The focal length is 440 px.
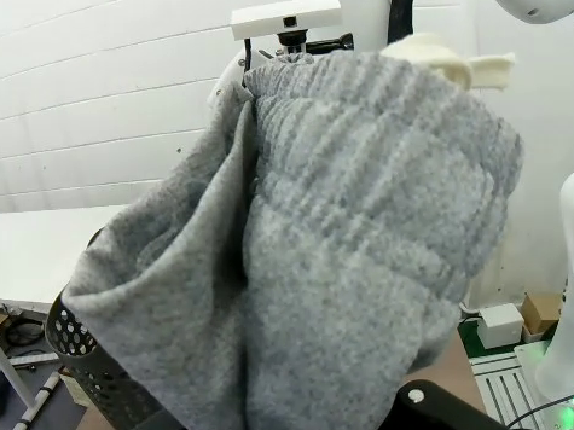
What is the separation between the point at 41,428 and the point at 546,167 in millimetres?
2483

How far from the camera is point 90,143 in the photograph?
170.0 cm

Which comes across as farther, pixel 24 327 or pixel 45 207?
pixel 24 327

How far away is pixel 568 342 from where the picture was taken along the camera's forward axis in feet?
1.978

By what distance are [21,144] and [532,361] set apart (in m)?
2.056

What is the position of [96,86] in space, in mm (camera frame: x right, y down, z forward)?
(-780, -526, 1619)

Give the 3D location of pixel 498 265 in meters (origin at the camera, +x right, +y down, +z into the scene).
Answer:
(0.945, 0.229, 1.792)

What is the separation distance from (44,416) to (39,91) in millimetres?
1484

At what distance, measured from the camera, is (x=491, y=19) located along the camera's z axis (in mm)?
1419

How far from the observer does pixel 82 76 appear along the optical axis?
160.7 centimetres

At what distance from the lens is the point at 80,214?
4.448 ft

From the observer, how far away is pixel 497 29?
1.429m

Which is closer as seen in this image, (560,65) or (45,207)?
(560,65)

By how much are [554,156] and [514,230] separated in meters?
0.362

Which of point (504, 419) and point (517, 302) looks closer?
point (504, 419)

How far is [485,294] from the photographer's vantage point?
185.1 cm

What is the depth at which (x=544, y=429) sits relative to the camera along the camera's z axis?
59.2 cm

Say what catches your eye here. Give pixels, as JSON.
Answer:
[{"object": "grey fabric", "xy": [336, 266]}]
